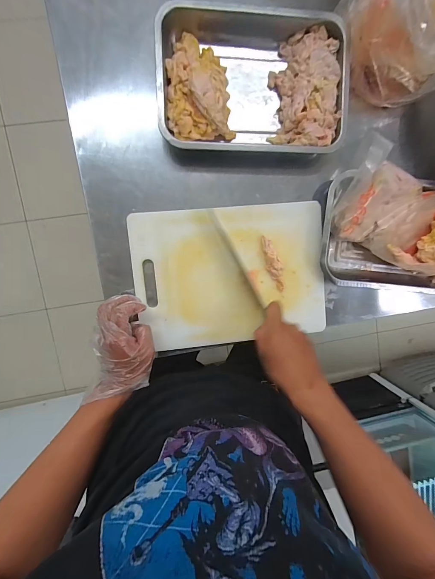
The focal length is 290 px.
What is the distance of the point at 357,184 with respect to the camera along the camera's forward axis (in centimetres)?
46.7

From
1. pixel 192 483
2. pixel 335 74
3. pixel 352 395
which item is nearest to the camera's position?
pixel 192 483

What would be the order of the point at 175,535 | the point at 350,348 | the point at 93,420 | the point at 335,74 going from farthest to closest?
the point at 350,348 → the point at 335,74 → the point at 93,420 → the point at 175,535

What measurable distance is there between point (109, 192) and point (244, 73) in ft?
1.023

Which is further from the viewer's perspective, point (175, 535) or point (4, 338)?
point (4, 338)

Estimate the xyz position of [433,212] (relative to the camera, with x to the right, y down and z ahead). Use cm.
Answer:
(37.5, -13.3, 49.0)

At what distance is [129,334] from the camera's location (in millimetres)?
433

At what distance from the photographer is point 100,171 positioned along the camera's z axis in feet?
1.580

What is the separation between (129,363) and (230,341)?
18.4cm

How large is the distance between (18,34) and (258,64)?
4.397 feet

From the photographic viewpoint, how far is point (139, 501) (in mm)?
251

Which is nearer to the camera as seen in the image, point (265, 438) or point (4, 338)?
point (265, 438)

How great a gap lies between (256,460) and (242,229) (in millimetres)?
358

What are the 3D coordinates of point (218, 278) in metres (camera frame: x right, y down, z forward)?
(0.003, -0.020, 0.524)

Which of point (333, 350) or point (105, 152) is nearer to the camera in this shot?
point (105, 152)

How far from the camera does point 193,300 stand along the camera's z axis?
0.528 metres

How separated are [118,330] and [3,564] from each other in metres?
0.269

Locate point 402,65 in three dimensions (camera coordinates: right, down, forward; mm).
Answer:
(292, -353, 446)

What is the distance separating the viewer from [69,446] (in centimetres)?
38.1

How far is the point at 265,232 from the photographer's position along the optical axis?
52.2cm

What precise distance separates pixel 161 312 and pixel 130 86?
384mm

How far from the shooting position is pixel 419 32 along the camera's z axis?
379 millimetres

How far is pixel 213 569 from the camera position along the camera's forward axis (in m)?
0.205
